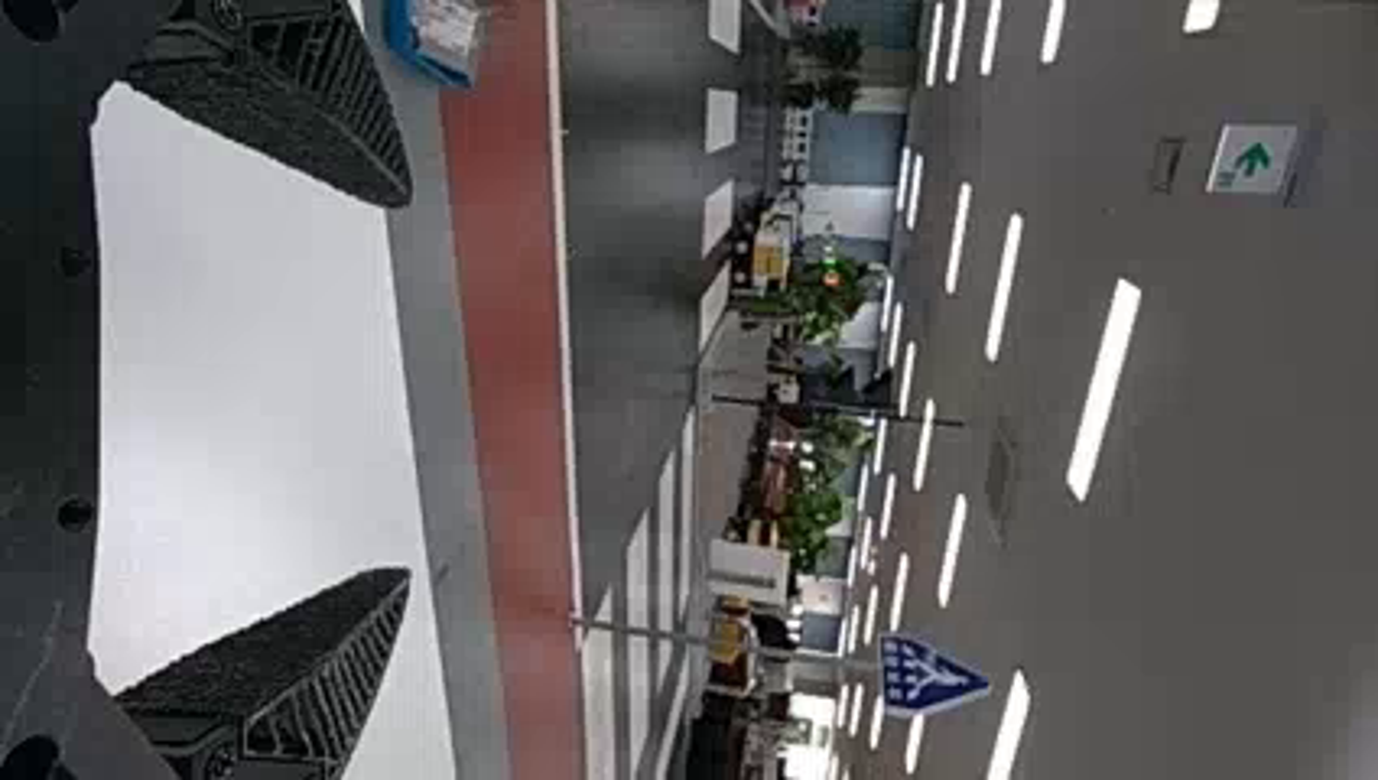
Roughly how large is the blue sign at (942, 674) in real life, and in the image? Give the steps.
True span ~ 43.8 cm
Endpoints: (882, 674), (979, 674)
Span in pixels = 979 - 882 = 97 px
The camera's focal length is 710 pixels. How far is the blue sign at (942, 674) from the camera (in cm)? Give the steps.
Distance = focal length * true span / span in pixels = 710 * 43.8 / 97 = 320.6 cm
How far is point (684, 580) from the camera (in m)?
6.937
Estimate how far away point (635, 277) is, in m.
4.377
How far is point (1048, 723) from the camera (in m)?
4.294
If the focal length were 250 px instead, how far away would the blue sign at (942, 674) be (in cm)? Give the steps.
Distance = focal length * true span / span in pixels = 250 * 43.8 / 97 = 112.9 cm
